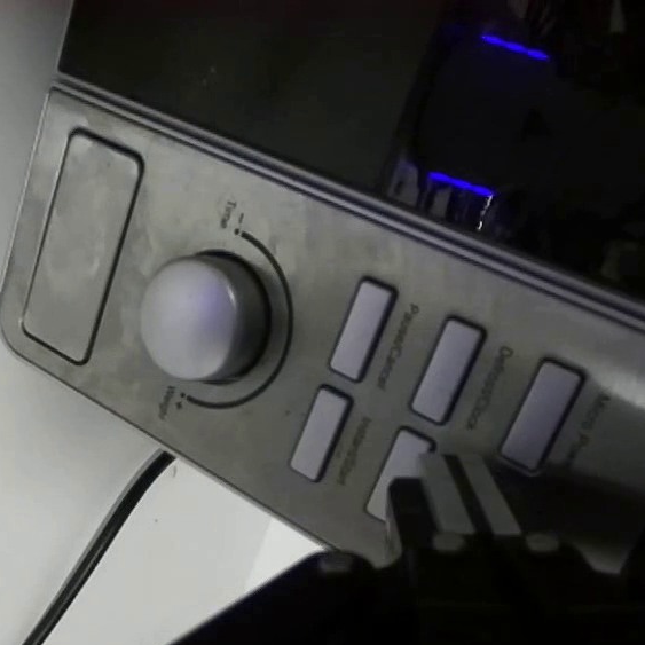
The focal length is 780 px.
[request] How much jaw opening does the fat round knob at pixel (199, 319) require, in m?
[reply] It's about 0.032 metres across.
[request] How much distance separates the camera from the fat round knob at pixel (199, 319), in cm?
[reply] Around 18.4 centimetres.
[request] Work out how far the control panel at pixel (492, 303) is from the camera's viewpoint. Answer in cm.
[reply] The depth is 16.3 centimetres.
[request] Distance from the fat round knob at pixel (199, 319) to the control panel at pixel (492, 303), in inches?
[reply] Approximately 2.6 inches.
